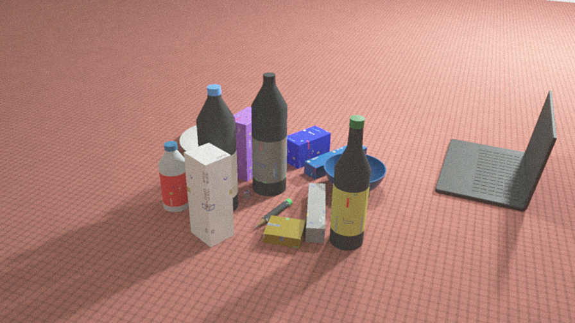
> distance camera the box at (284, 231)
A: 2.453 metres B: 1.122 metres C: 5.365 metres
B
> What's farther from the viewpoint: the spot at (29, 320) or the laptop at (499, 166)?
A: the spot at (29, 320) B: the laptop at (499, 166)
B
> Estimate the distance that separates the spot at (29, 320) and the laptop at (499, 166).
A: 0.543 metres B: 0.811 metres C: 1.210 metres D: 1.806 metres
C
> How do the spot at (432, 97) and the spot at (175, 172) compare, which is closer to the camera?
A: the spot at (175, 172) B: the spot at (432, 97)
A
> Find the distance between the spot at (364, 219) and the camera.
A: 0.710 metres B: 1.665 metres C: 1.087 metres
C
